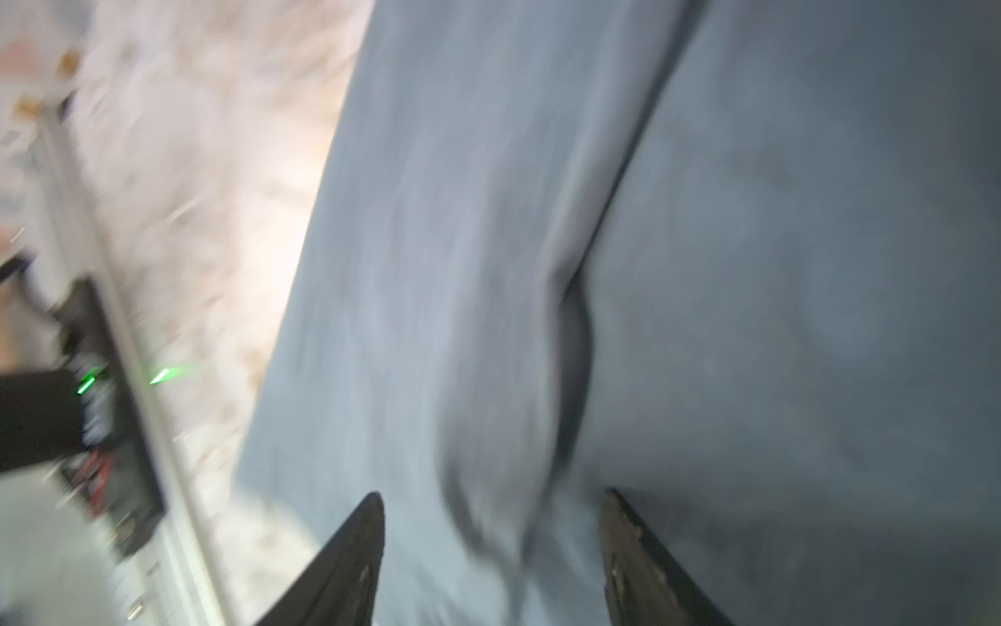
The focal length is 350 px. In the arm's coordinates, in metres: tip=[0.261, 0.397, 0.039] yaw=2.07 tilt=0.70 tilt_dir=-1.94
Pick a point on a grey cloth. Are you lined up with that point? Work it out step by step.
Grey cloth: pixel (648, 275)
Where the gripper would land if lowered vertically: (512, 488)
Error right in the picture ≈ 0.040 m
Error up in the picture ≈ 0.058 m
Picture right, in the arm's axes = (cos(yaw), sin(yaw)) = (cos(2.07), sin(2.07)) = (-0.479, 0.878)
Picture up, in the arm's axes = (-sin(yaw), cos(yaw)) = (-0.878, -0.479)
Move = error right · picture right + error up · picture up = 0.040 · (-0.479, 0.878) + 0.058 · (-0.878, -0.479) = (-0.070, 0.007) m
New position = tip + move = (0.261, 0.397) + (-0.070, 0.007) = (0.191, 0.404) m
Length of the move = √((-0.070)² + 0.007²) = 0.070 m
Lined up (within 0.02 m)? 0.070 ≥ 0.02, so no
